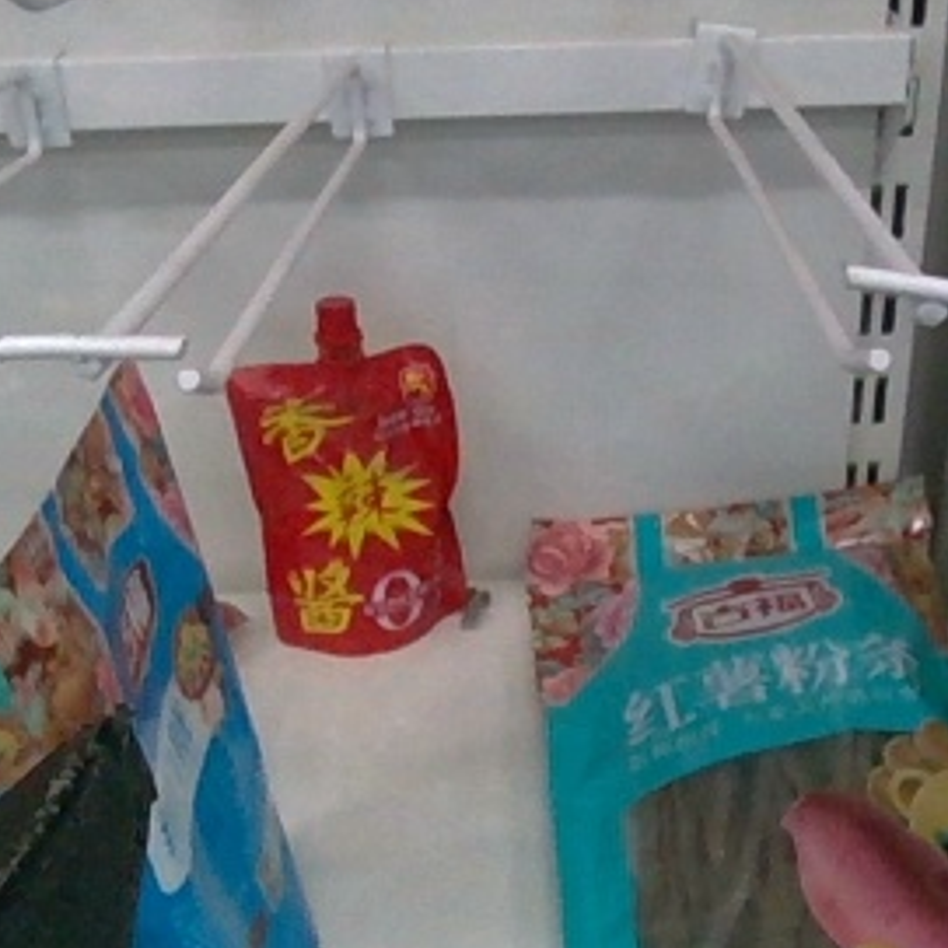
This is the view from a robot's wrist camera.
<question>Would the small red pouch seen at (348, 484) make it through a 6 cm-wide passage?
Options: No | Yes</question>
<answer>No</answer>
<question>Which one is more in the foreground, the small red pouch seen at (348, 484) or the teal noodle bag?
Options: the teal noodle bag | the small red pouch</question>
<answer>the teal noodle bag</answer>
<question>So how far away from us is the blue pouch seen at (194, 813) in this picture?
Options: 43.7 cm | 70.4 cm | 27.1 cm</question>
<answer>43.7 cm</answer>
